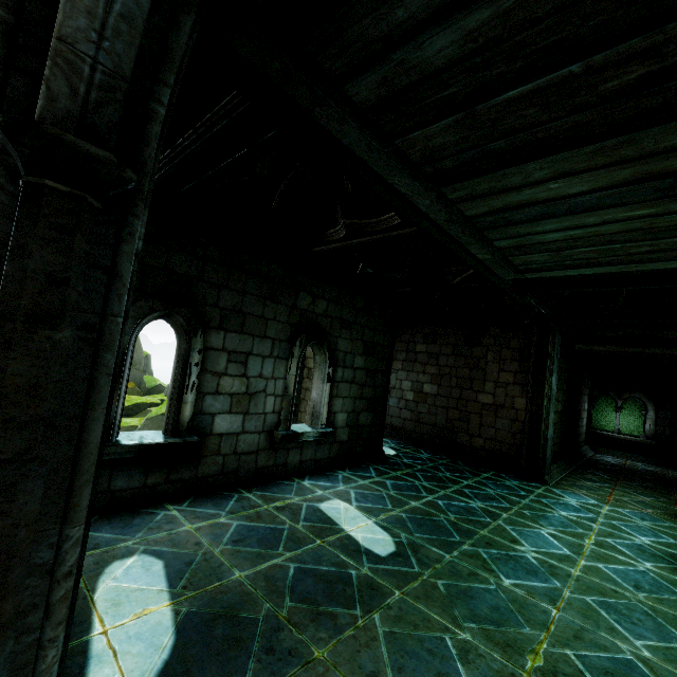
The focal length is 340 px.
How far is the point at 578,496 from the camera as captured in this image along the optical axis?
26.9ft

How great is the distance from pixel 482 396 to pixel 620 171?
8616 millimetres

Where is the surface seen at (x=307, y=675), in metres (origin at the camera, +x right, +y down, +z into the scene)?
(-0.24, 2.58, 2.59)

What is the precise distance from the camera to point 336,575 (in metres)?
3.87

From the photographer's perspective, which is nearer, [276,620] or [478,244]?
[276,620]

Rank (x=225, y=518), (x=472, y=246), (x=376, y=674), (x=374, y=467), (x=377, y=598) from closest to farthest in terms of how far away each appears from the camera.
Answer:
(x=376, y=674)
(x=377, y=598)
(x=225, y=518)
(x=472, y=246)
(x=374, y=467)

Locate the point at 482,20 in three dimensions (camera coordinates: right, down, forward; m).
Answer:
(0.80, -1.76, 1.88)

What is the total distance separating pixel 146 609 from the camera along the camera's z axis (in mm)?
3018

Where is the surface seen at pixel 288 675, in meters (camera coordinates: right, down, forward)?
(-0.38, 2.56, 2.57)

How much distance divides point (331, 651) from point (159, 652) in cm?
136

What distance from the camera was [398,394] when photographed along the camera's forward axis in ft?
41.8

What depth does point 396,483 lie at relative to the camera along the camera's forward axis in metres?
7.36

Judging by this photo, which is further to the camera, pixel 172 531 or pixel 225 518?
pixel 225 518

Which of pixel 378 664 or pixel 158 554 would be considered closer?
pixel 378 664

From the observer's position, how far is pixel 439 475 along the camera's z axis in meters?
8.45

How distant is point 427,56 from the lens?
2.13 metres

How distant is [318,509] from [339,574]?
171cm

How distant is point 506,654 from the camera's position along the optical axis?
120 inches

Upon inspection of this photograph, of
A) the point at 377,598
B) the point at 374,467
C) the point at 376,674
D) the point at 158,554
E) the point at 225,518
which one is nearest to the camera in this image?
the point at 376,674

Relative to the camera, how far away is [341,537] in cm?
473

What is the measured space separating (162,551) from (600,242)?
652cm

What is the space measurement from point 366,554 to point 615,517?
6092 mm

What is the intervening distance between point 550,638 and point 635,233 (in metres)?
4.46
